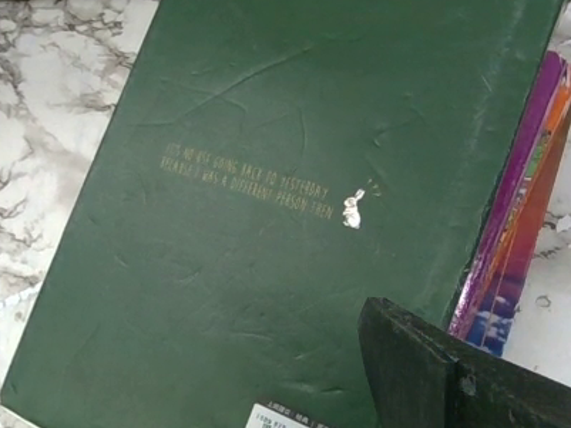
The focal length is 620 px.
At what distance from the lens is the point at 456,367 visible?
0.101 metres

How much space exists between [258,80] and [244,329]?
0.095 meters

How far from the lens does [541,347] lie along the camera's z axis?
11.26 inches

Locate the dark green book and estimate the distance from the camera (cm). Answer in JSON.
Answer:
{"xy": [289, 202], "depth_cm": 22.3}

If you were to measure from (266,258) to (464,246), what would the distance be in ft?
0.213

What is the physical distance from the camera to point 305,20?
24.1 cm

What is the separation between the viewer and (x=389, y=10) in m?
0.233

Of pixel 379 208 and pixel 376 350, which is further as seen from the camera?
pixel 379 208

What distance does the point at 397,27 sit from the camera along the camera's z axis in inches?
9.07

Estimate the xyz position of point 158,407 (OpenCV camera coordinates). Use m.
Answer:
(-0.046, 0.069, 0.215)

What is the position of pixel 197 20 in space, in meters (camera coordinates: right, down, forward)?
(-0.037, -0.080, 0.254)

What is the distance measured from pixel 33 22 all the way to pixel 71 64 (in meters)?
0.062

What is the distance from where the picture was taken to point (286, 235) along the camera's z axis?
22.0cm

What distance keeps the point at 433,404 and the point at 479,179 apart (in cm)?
11.7

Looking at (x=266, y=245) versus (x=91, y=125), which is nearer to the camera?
(x=266, y=245)

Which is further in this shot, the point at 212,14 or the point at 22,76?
the point at 22,76

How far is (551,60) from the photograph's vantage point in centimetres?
22.5

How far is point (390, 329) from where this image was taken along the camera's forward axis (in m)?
0.128
